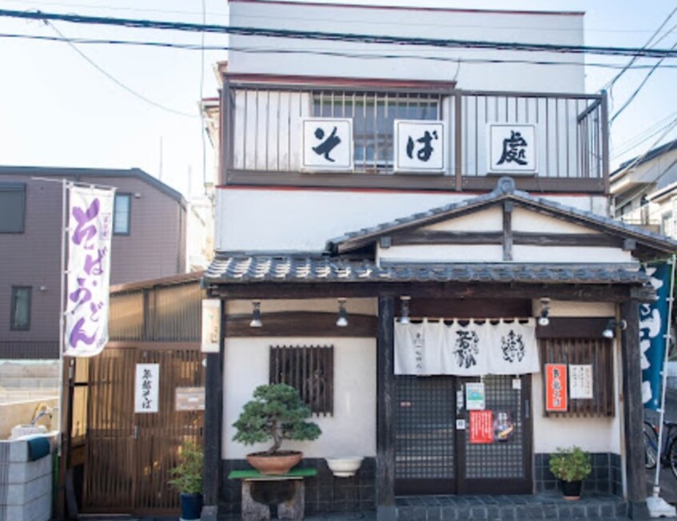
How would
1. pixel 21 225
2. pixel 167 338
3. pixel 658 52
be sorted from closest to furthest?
1. pixel 658 52
2. pixel 167 338
3. pixel 21 225

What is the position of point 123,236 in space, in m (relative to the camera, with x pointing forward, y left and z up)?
(26.17, 8.26, 0.91)

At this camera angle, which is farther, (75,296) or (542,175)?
(542,175)

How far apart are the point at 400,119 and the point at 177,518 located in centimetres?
749

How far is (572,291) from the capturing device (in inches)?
390

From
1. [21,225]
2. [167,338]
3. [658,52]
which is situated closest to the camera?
[658,52]

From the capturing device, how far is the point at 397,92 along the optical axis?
11.5m

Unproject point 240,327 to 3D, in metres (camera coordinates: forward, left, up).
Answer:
(10.47, 1.51, -1.03)

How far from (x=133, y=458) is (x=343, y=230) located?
4944mm

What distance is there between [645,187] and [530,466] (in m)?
24.8

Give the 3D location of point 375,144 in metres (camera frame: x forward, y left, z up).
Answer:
(11.87, -0.65, 2.02)

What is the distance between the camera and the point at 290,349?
1052 cm

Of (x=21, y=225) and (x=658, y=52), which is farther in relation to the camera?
(x=21, y=225)

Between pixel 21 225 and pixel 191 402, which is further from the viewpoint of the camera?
pixel 21 225

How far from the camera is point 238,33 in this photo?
8859 mm

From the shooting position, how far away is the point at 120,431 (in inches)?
425

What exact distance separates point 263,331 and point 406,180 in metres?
3.47

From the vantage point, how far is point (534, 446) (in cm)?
1080

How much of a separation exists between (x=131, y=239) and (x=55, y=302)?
3812 mm

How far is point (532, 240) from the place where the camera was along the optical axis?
1028 centimetres

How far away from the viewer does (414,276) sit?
9.34m

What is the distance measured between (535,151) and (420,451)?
212 inches

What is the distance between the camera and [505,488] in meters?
10.8
